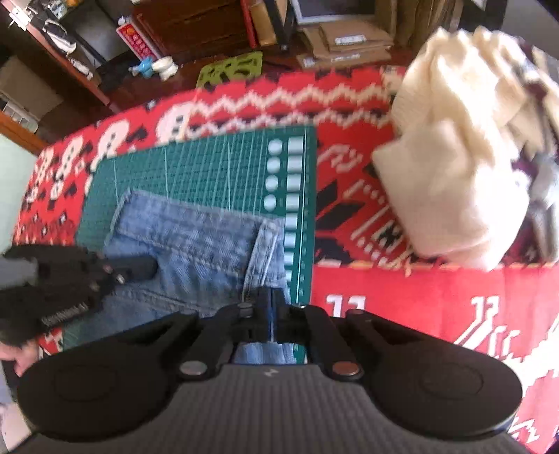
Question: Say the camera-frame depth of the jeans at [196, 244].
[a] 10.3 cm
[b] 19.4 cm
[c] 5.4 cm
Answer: b

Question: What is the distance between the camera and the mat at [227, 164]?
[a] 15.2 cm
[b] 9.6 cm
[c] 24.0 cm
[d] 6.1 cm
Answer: c

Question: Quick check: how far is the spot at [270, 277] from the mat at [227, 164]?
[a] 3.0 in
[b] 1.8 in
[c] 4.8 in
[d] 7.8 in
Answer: c

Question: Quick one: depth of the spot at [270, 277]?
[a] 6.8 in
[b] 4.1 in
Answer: a

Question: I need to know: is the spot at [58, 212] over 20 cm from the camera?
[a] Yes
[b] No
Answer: a

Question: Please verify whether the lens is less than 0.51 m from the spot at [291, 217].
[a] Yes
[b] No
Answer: a

